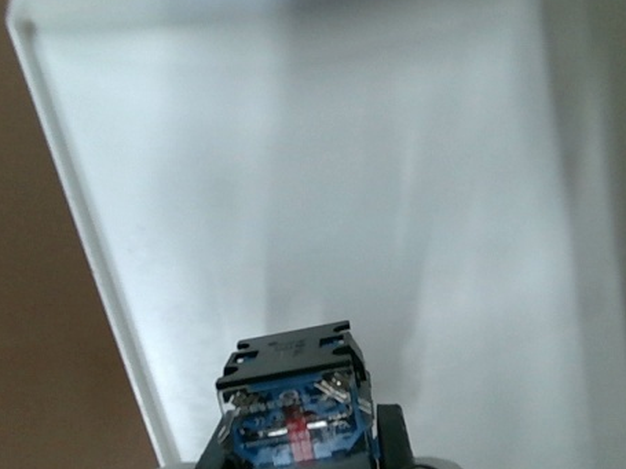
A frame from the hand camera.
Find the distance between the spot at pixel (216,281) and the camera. It's about 19.1 cm away.
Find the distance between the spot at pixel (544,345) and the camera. It's about 20.5 cm away.
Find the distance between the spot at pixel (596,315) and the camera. It's about 20.3 cm away.
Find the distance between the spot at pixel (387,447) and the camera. It's about 13.1 cm away.
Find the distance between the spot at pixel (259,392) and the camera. It's about 12.7 cm away.
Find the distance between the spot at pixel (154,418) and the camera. It's about 19.7 cm away.
